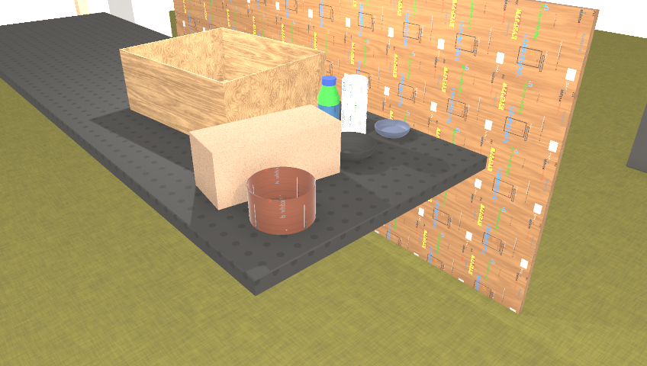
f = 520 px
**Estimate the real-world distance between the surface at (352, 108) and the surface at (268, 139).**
About 0.259 m

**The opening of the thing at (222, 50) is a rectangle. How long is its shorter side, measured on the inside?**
About 0.294 m

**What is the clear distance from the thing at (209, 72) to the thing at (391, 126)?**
About 0.151 m

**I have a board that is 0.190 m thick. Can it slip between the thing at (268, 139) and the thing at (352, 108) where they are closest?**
No

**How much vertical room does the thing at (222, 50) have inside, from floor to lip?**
About 0.142 m

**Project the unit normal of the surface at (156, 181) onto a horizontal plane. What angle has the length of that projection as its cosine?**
About 90°

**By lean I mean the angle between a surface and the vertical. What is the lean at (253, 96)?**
About 0°

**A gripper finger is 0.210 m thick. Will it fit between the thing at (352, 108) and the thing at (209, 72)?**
No

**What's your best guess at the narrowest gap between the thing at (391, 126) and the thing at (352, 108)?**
About 0.027 m

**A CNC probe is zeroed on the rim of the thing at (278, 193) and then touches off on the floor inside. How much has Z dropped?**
About 0.058 m

